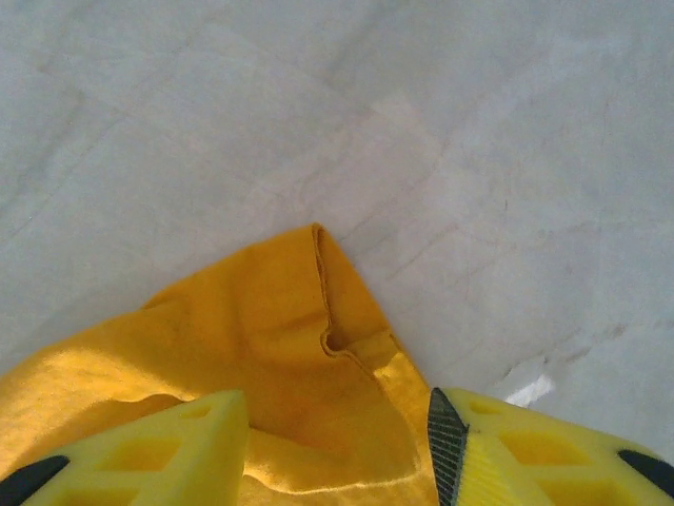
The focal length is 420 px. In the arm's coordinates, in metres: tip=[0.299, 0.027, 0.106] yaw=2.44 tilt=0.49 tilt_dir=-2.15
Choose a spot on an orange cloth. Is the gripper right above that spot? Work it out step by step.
Orange cloth: pixel (279, 322)
Where the gripper would land: (350, 341)
Offset right in the picture: about -0.031 m
Offset up in the picture: about 0.008 m
Picture right, in the arm's axes = (cos(yaw), sin(yaw)) = (cos(2.44), sin(2.44)) = (-0.764, 0.645)
Picture up, in the arm's axes = (-sin(yaw), cos(yaw)) = (-0.645, -0.764)
Move = offset right * picture right + offset up * picture up = -0.031 * (-0.764, 0.645) + 0.008 * (-0.645, -0.764) = (0.019, -0.026) m
Goal = tip + move = (0.299, 0.027) + (0.019, -0.026) = (0.318, 0.001) m
Length of the move = sqrt(0.019^2 + (-0.026)^2) = 0.032 m
Lined up (within 0.02 m)? 0.032 >= 0.02, so no
